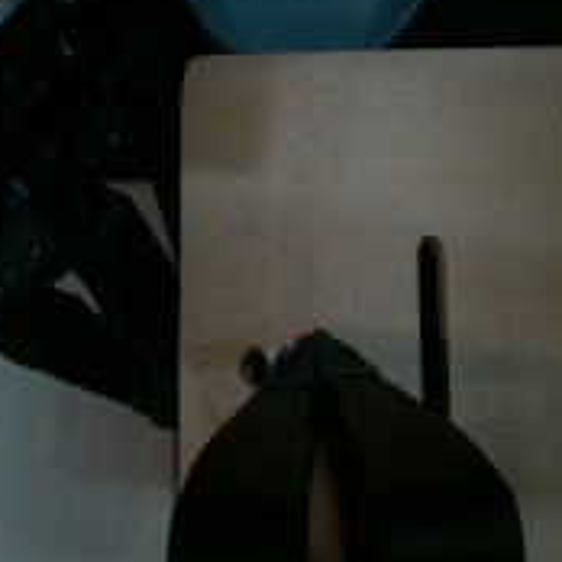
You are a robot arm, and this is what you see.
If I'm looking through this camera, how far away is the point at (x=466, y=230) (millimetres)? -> 137 millimetres
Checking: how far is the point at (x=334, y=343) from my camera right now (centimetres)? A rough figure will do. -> 13 centimetres
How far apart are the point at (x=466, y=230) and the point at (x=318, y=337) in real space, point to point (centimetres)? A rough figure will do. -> 5 centimetres
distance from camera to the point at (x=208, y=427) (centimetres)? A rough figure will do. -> 13 centimetres
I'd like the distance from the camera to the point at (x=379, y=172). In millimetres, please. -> 138 millimetres
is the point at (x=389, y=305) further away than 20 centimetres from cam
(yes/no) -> No
